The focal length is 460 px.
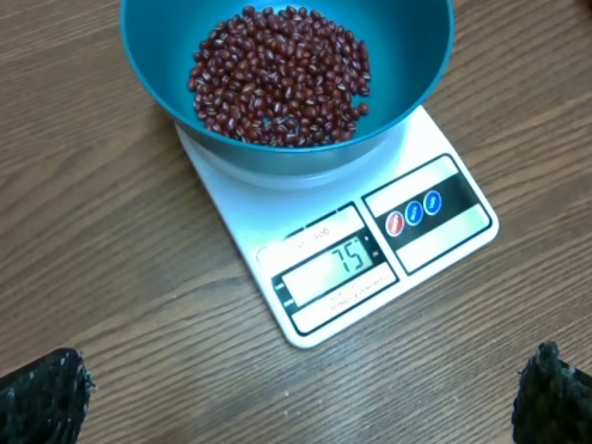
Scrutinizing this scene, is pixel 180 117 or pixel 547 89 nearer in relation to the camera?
pixel 180 117

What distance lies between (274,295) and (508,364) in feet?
0.477

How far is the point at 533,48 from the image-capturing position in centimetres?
35.1

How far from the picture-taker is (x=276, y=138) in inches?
10.43

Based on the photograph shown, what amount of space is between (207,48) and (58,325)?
0.188 meters

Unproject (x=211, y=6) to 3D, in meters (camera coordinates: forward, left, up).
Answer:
(0.283, 0.052, 0.134)

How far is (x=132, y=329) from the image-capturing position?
27.0 cm

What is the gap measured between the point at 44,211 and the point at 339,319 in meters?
0.198

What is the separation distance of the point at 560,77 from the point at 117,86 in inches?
13.06

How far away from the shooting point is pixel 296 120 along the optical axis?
0.269m

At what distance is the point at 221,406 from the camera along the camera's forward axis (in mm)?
257

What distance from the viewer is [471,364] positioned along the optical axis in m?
0.268

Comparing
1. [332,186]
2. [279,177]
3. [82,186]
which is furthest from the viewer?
[82,186]

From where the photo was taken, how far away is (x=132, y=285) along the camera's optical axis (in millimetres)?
279

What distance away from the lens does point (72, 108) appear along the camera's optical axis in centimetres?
32.1

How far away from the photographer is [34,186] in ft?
0.984

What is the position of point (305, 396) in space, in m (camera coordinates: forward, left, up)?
(0.260, -0.006, -0.099)

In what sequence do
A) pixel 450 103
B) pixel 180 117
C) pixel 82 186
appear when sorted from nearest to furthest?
pixel 180 117, pixel 82 186, pixel 450 103

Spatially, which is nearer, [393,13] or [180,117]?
[180,117]

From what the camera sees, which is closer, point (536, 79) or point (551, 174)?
point (551, 174)

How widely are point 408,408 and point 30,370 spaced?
0.224 m

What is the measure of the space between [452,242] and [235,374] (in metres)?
0.151

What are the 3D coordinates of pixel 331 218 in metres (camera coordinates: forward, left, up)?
(0.275, -0.021, 0.002)
